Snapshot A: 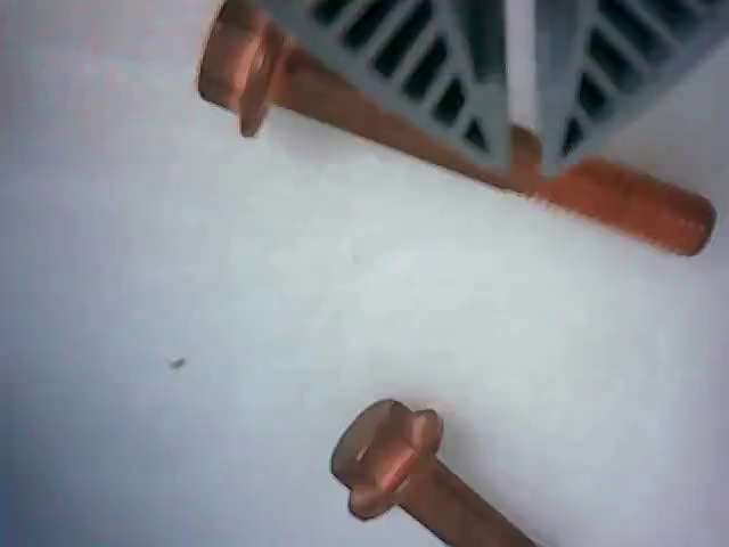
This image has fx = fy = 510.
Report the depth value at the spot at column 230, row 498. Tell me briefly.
Roughly 16.3 cm from the viewpoint.

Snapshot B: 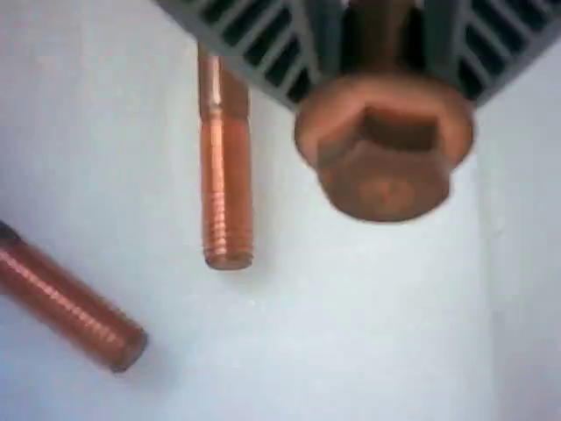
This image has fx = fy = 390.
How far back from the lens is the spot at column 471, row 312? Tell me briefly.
19.1 cm.

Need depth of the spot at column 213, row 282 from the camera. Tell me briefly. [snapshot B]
The spot at column 213, row 282 sits about 20.8 cm away.

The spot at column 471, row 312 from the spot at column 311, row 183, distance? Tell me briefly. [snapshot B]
My estimate is 9.8 cm.

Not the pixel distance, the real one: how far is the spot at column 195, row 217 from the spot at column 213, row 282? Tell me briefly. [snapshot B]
Close to 3.6 cm.

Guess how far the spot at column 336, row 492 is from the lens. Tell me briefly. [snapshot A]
Around 16.3 cm.

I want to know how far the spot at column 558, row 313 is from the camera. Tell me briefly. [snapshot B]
18.4 cm.

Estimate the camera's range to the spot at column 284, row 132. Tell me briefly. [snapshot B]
About 18.8 cm.

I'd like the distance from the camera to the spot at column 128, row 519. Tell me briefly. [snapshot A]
Roughly 16.1 cm.

